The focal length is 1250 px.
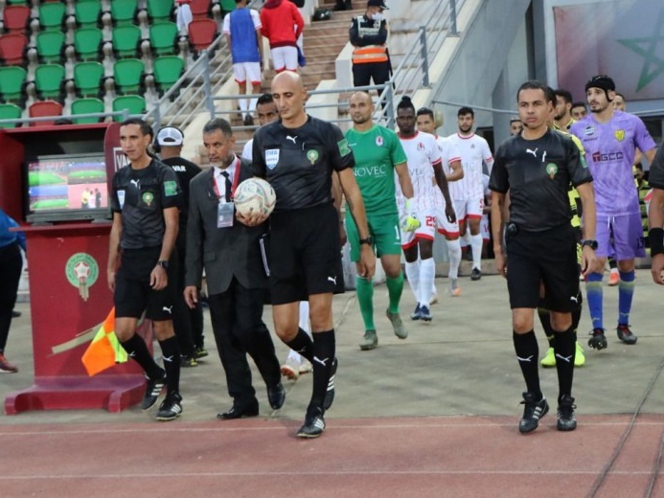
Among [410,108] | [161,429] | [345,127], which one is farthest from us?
[345,127]

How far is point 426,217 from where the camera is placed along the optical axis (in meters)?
11.8

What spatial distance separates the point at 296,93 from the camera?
744cm

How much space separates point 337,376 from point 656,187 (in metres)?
3.15

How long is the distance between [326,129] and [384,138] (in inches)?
108

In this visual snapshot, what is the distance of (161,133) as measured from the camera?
32.9ft

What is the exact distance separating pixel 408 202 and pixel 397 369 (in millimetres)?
2209

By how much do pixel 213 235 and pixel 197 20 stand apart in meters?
13.4

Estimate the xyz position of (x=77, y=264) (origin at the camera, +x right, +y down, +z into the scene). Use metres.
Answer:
(-1.84, 0.11, 9.05)

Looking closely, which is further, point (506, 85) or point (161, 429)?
point (506, 85)

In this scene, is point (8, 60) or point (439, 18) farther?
point (8, 60)

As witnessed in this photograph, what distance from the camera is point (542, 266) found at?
719cm

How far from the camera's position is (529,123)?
7.22 metres

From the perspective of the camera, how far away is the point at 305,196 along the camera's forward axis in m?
7.45

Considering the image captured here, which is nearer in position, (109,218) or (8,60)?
(109,218)

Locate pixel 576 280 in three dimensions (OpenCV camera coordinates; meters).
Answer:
(1.41, 0.18, 7.22)

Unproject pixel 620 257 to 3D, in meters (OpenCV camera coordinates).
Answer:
(2.21, 0.06, 9.59)

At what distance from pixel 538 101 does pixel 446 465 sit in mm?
2161

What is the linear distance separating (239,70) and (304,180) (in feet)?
34.0

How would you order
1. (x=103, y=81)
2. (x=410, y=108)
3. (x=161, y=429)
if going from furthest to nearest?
(x=103, y=81), (x=410, y=108), (x=161, y=429)

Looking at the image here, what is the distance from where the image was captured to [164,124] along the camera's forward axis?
18.1m

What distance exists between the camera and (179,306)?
10.0 meters

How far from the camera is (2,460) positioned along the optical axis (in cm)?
747
